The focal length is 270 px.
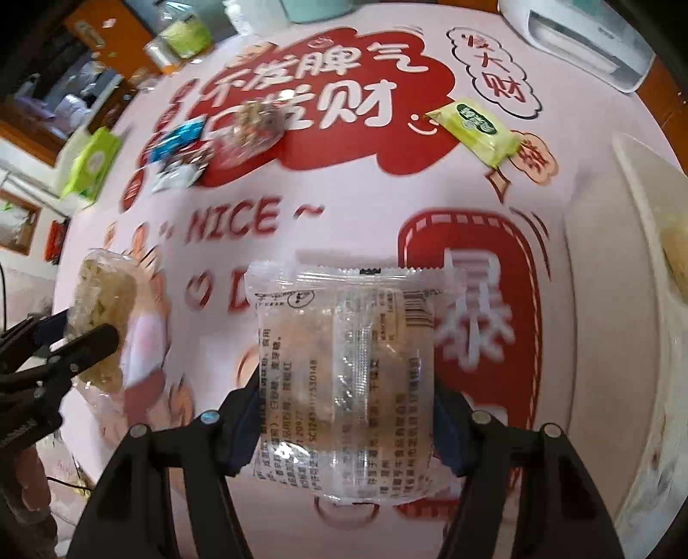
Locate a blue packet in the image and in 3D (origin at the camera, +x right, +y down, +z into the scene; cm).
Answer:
(177, 136), at (-18.6, -17.7, 20.8)

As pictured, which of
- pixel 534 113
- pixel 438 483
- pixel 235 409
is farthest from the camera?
pixel 534 113

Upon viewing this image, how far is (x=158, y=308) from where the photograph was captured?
0.187m

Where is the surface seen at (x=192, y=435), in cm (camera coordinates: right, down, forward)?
(-4.9, 4.5, 6.6)

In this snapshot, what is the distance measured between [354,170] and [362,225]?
0.045 metres

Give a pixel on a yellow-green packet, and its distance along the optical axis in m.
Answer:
(474,128), 0.143 m

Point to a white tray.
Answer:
[602,275]

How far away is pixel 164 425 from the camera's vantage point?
169 mm

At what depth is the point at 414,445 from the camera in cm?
9.0

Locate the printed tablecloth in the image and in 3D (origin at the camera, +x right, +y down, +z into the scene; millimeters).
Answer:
(344, 206), at (0, -59, 166)

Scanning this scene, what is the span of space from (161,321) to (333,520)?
0.675 ft

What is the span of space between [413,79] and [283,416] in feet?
0.914

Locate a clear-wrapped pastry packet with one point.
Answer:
(344, 379)

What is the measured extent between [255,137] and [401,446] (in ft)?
0.714

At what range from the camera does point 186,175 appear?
194 mm

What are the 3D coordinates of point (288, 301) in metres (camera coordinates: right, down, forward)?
(-0.025, 0.002, 0.115)

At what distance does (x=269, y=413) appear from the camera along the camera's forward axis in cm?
9.8

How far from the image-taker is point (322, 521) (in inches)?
5.24

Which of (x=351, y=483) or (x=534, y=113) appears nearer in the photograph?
(x=351, y=483)

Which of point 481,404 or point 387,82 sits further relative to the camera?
point 387,82

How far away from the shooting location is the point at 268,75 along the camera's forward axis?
8.58 inches

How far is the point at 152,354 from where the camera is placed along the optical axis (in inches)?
7.15

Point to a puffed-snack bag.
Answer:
(101, 310)
